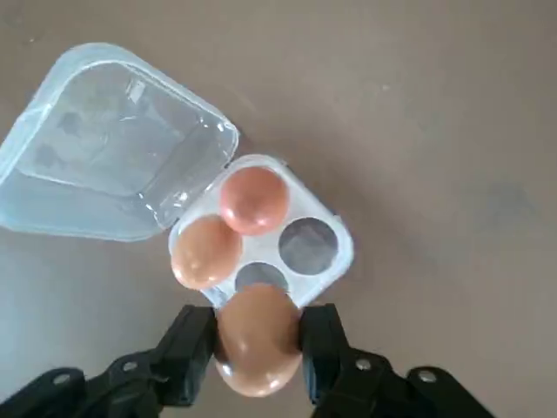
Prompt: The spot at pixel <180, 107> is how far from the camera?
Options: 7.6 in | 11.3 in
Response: 7.6 in

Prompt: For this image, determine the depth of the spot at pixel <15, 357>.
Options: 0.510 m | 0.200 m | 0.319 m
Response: 0.319 m

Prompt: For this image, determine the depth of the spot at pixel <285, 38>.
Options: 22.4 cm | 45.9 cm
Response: 22.4 cm

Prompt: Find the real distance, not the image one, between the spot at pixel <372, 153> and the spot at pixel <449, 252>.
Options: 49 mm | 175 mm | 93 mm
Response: 93 mm

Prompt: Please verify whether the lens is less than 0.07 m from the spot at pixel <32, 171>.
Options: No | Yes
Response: No

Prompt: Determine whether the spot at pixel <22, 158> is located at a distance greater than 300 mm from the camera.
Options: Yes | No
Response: No

